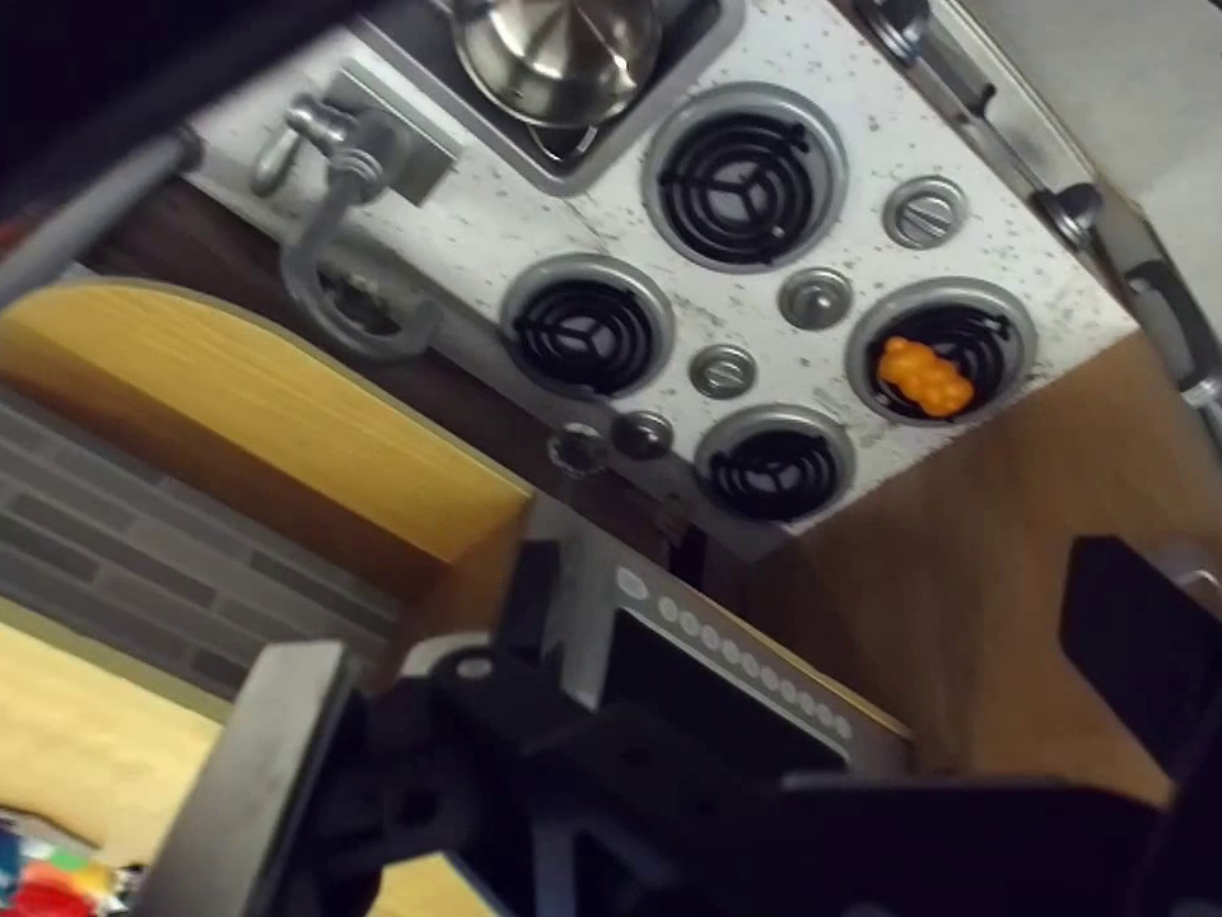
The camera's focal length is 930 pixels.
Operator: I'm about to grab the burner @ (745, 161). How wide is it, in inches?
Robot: 5.1 inches
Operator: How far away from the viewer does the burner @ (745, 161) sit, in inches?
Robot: 24.1 inches
